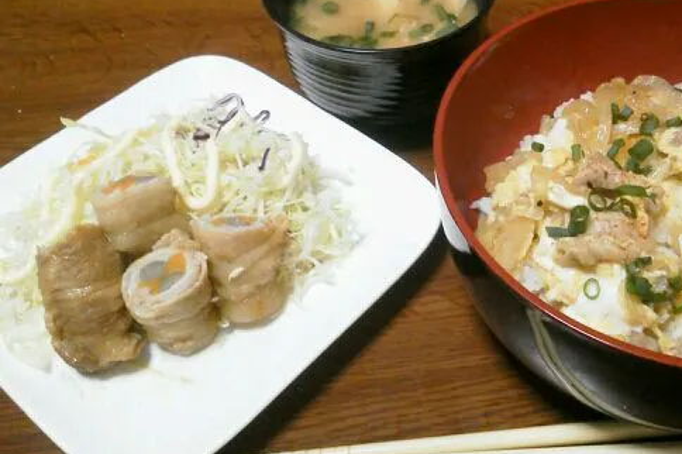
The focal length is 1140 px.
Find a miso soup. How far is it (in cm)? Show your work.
Pixel: (382, 6)
Edge pixels: (292, 10), (474, 2)
Span in the image = √((474 - 292)² + (10 - 2)²) = 182 px
Real span ≈ 8.5 cm
Distance = focal length · real span / span in the image = 1140 · 8.5 / 182 = 53.2 cm
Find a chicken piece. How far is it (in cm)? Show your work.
Pixel: (86, 302)
Edge pixels: (68, 233), (103, 368)
Span in the image = √((103 - 68)² + (368 - 233)²) = 139 px
Real span ≈ 4.9 cm
Distance = focal length · real span / span in the image = 1140 · 4.9 / 139 = 40.2 cm
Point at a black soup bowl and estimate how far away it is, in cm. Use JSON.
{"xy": [378, 71], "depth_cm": 46.6}
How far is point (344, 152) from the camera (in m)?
0.482
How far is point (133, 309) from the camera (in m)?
0.403
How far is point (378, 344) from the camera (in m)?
0.422
